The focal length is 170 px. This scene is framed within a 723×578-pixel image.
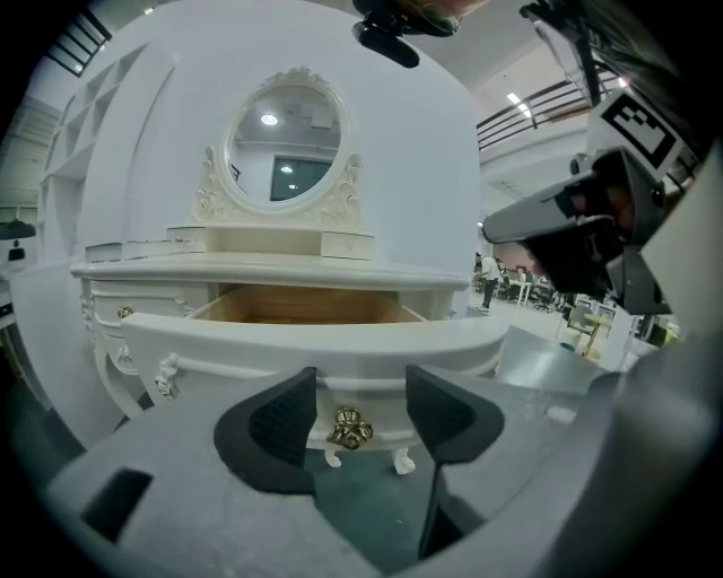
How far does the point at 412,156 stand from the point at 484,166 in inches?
142.57

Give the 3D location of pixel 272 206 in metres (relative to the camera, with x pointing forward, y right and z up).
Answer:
(0.531, -0.327, 0.294)

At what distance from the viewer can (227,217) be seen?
491 millimetres

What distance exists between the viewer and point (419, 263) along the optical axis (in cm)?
77.2

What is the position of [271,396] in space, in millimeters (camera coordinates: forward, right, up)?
(55, -36, -43)

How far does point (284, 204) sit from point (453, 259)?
0.818 m

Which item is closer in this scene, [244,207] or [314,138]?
[244,207]

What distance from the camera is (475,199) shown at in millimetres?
793

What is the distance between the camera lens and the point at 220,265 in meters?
0.210

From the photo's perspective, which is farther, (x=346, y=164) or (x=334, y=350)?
(x=346, y=164)

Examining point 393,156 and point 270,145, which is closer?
point 393,156

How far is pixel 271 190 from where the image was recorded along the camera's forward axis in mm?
3593

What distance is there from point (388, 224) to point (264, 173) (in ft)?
15.102

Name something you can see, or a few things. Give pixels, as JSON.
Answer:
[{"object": "gold knob", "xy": [351, 430]}, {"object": "oval mirror", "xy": [281, 145]}]

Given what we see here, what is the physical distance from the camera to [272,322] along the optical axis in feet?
1.101

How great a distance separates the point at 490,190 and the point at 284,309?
186.97 inches

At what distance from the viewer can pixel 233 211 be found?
1.621ft

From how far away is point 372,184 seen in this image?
0.639 m
